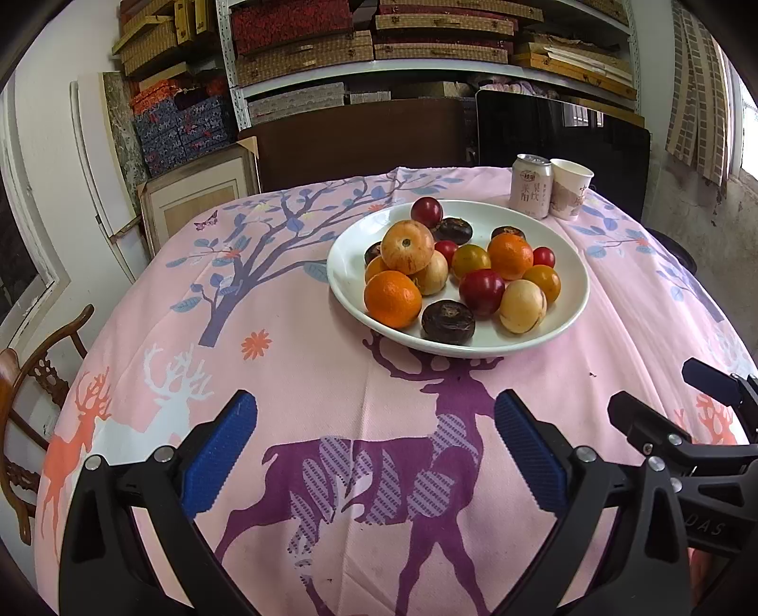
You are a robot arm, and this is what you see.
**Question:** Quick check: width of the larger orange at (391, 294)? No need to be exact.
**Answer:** 4 centimetres.

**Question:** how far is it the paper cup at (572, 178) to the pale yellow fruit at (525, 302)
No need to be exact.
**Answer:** 28 centimetres.

